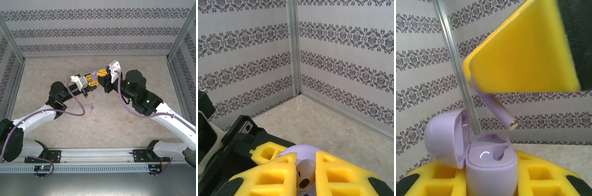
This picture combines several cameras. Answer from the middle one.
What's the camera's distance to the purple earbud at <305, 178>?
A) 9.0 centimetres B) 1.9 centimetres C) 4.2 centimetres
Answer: A) 9.0 centimetres
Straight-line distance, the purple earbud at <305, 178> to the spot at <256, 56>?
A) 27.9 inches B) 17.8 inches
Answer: A) 27.9 inches
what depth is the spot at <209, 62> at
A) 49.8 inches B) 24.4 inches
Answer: B) 24.4 inches
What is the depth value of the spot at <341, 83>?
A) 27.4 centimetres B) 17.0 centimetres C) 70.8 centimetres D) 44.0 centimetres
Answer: C) 70.8 centimetres
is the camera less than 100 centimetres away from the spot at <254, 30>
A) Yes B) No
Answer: A) Yes
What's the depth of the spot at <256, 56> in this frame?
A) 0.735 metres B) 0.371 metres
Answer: A) 0.735 metres
